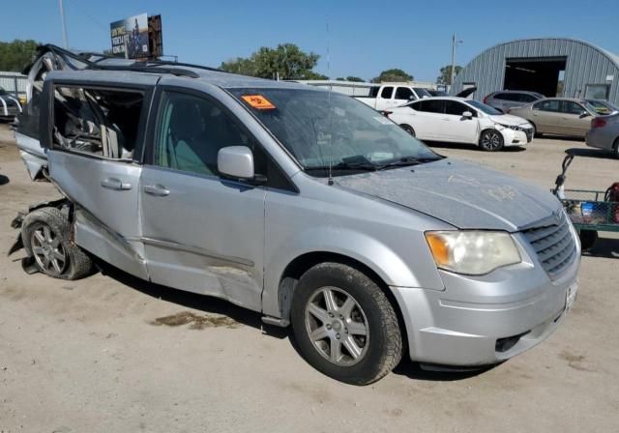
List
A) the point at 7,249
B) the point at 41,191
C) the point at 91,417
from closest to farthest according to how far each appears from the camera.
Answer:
1. the point at 91,417
2. the point at 7,249
3. the point at 41,191

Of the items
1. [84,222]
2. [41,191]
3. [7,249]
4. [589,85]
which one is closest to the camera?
[84,222]

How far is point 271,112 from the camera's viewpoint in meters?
3.74

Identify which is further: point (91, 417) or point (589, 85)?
point (589, 85)

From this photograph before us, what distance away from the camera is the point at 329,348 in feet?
11.2

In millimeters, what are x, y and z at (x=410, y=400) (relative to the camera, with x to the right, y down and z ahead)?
(595, 1084, 3221)

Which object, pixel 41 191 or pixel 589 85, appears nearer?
pixel 41 191

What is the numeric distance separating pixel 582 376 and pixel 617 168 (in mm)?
11368

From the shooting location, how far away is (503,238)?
300 cm

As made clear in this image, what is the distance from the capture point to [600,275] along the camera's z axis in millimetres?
5375

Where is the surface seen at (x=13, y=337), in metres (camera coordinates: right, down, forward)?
(-2.16, 0.88, 3.98)

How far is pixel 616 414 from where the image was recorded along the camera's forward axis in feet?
10.1

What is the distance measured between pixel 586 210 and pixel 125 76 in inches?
178

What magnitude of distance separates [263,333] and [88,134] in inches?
103

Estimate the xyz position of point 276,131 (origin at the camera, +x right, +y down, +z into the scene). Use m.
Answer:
(-0.22, -0.55, 3.58)

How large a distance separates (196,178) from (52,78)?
2.07 meters

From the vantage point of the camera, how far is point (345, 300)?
327 centimetres

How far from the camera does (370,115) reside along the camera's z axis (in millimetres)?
4652

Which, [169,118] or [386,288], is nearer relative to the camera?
[386,288]

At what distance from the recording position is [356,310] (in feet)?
10.6

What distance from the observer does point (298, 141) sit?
3.63m

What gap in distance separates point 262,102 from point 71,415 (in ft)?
7.46

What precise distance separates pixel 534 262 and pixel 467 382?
91cm
